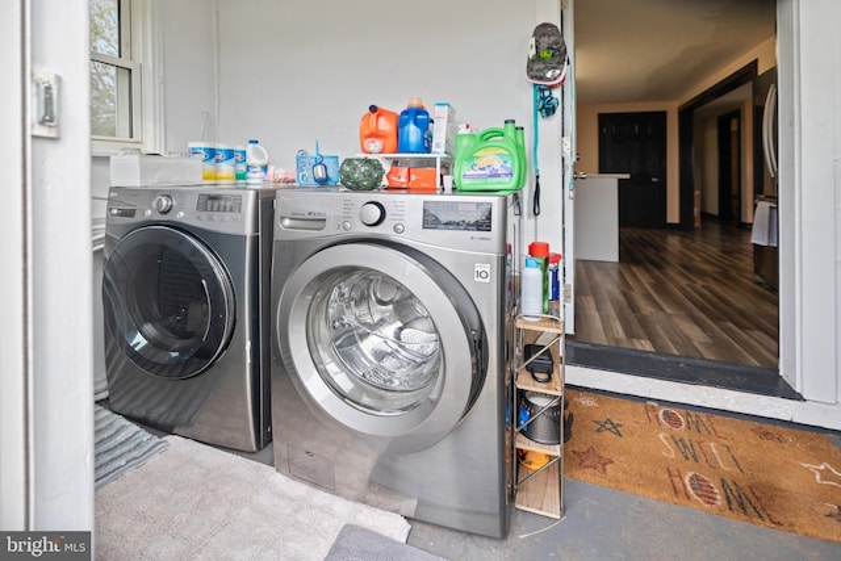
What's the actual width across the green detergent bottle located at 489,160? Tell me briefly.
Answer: Close to 0.25 meters.
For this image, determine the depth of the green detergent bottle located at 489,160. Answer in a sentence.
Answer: It's about 1.92 meters away.
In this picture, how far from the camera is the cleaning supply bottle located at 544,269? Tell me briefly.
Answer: 1.90 meters from the camera.
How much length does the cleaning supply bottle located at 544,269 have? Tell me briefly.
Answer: Roughly 0.24 meters.
